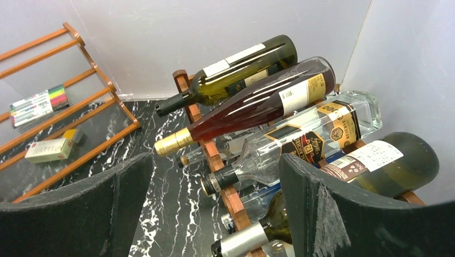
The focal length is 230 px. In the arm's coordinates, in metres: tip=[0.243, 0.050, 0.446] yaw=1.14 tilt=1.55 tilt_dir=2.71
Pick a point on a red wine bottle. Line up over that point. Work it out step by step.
Red wine bottle: at (290, 89)
Going straight down, the gripper lands at: (239, 233)
Error right in the image ≈ 0.095 m
Error up in the image ≈ 0.204 m
Image right, in the arm's axes = (cos(yaw), sin(yaw)) = (cos(1.14), sin(1.14)) = (0.418, 0.909)
Image up, in the arm's axes = (-sin(yaw), cos(yaw)) = (-0.909, 0.418)
Move = error right * image right + error up * image up = 0.095 * (0.418, 0.909) + 0.204 * (-0.909, 0.418) = (-0.146, 0.172) m
Target = tip + move = (0.243, 0.050) + (-0.146, 0.172) = (0.097, 0.222) m
Distance to move = sqrt((-0.146)^2 + 0.172^2) = 0.226 m
Lined up to begin with (within 0.02 m)? 0.226 >= 0.02, so no
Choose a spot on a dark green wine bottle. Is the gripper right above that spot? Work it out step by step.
Dark green wine bottle: at (269, 57)
Going straight down, the gripper lands at: (239, 233)
Error right in the image ≈ 0.075 m
Error up in the image ≈ 0.300 m
Image right, in the arm's axes = (cos(yaw), sin(yaw)) = (cos(1.14), sin(1.14)) = (0.418, 0.909)
Image up, in the arm's axes = (-sin(yaw), cos(yaw)) = (-0.909, 0.418)
Move = error right * image right + error up * image up = 0.075 * (0.418, 0.909) + 0.300 * (-0.909, 0.418) = (-0.241, 0.194) m
Target = tip + move = (0.243, 0.050) + (-0.241, 0.194) = (0.002, 0.244) m
Distance to move = sqrt((-0.241)^2 + 0.194^2) = 0.309 m
Lined up (within 0.02 m)? 0.309 >= 0.02, so no
